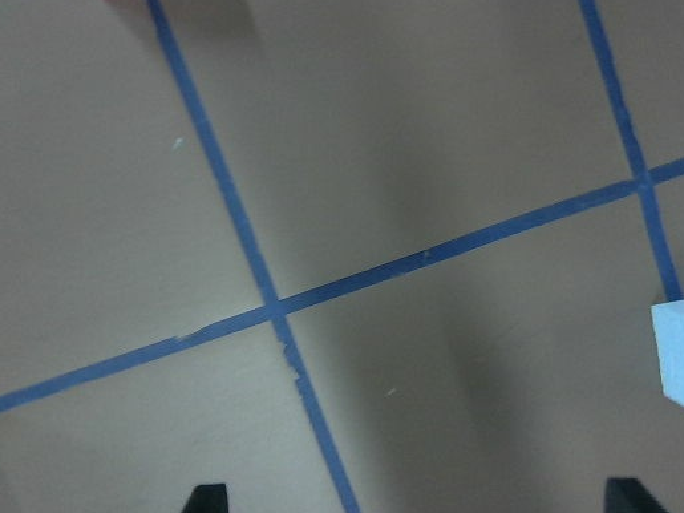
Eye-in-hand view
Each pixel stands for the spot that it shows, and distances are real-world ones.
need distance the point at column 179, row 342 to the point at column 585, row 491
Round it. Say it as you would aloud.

twenty-eight centimetres

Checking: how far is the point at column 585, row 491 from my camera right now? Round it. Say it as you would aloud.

thirty-nine centimetres

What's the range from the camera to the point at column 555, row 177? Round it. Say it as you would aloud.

thirty-seven centimetres

